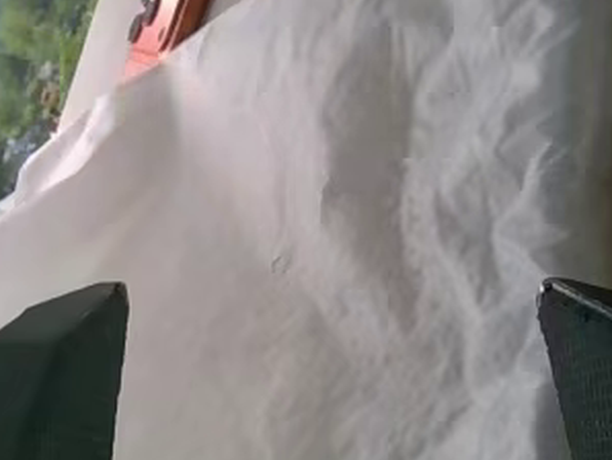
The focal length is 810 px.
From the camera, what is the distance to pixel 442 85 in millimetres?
152

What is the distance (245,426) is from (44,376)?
4.30 inches

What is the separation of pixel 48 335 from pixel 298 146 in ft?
0.371

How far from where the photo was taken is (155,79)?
24.9 centimetres

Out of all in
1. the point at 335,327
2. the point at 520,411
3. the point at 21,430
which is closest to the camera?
the point at 21,430

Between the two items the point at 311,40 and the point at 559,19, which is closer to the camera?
the point at 559,19

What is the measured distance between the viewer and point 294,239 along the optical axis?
0.181 meters

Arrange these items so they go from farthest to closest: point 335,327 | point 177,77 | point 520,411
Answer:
point 177,77 > point 335,327 > point 520,411

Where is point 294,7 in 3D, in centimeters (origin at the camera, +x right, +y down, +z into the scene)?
(-0.3, -5.6, 20.6)

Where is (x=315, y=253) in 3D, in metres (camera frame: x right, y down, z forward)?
(0.002, 0.005, 0.174)

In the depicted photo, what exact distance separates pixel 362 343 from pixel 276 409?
0.028 meters

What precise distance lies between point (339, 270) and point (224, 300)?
0.041 meters

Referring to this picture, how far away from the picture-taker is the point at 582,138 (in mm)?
119

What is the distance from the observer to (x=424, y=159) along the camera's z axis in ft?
0.500

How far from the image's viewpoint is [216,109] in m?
0.223

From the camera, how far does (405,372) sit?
139mm

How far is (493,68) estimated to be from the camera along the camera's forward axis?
0.459ft

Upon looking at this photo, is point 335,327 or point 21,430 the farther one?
point 335,327

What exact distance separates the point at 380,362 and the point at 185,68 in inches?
5.25

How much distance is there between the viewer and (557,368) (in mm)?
98

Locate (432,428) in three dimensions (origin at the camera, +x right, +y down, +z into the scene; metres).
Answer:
(0.020, 0.031, 0.126)

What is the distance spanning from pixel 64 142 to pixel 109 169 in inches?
0.88

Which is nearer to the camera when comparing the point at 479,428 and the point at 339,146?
the point at 479,428
